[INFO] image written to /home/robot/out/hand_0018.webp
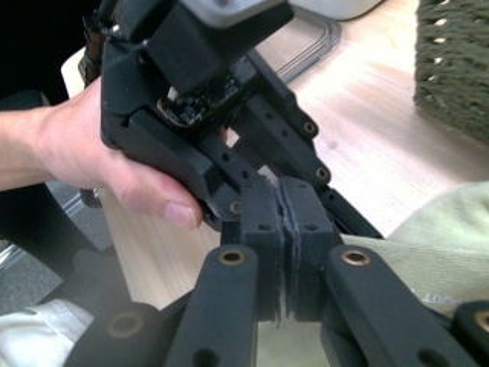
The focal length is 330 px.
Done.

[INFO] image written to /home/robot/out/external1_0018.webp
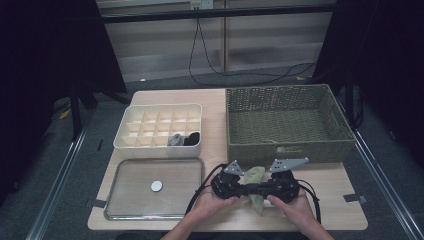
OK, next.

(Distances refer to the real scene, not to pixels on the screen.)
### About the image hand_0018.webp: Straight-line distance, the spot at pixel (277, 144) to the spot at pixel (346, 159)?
68 millimetres

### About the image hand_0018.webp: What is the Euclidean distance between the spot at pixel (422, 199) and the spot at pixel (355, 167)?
39 millimetres

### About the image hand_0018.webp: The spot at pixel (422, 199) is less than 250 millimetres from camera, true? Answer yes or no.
Yes

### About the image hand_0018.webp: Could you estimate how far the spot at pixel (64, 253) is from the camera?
436 millimetres

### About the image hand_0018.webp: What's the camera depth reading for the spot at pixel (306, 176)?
143 millimetres

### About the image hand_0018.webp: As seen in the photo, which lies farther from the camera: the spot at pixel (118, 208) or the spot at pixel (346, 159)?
The spot at pixel (118, 208)

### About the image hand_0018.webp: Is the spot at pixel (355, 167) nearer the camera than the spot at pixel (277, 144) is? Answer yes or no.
No

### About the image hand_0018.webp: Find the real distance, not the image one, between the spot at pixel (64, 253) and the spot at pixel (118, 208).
254 millimetres

